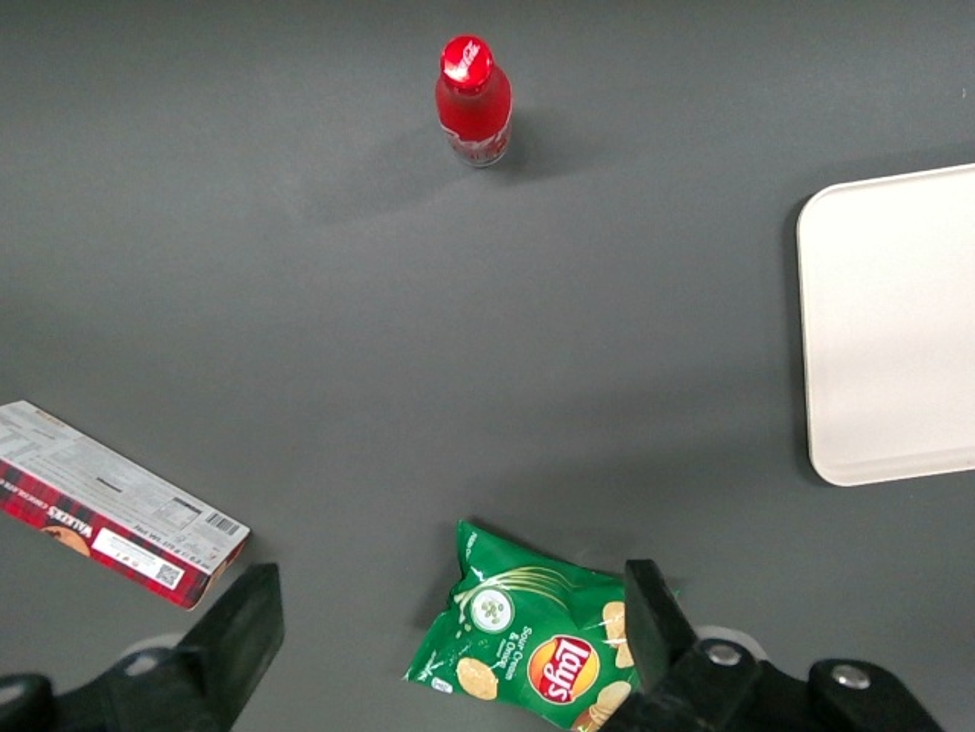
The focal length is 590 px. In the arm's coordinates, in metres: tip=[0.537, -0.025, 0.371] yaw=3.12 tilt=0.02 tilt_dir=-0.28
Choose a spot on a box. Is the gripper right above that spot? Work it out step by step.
Box: pixel (115, 505)
Spot straight below the gripper: (484, 366)
Error right in the picture ~ -0.303 m
Error up in the picture ~ -0.104 m
Picture right, in the arm's axes = (cos(yaw), sin(yaw)) = (cos(3.12), sin(3.12)) = (-1.000, 0.022)
Picture up, in the arm's axes = (-sin(yaw), cos(yaw)) = (-0.022, -1.000)
Move = error right * picture right + error up * picture up = -0.303 * (-1.000, 0.022) + (-0.104) * (-0.022, -1.000) = (0.305, 0.097) m
Target = tip + move = (0.537, -0.025) + (0.305, 0.097) = (0.842, 0.072) m
Distance to move = sqrt(0.305**2 + 0.097**2) = 0.320 m
Lined up (within 0.02 m)? 0.320 >= 0.02, so no
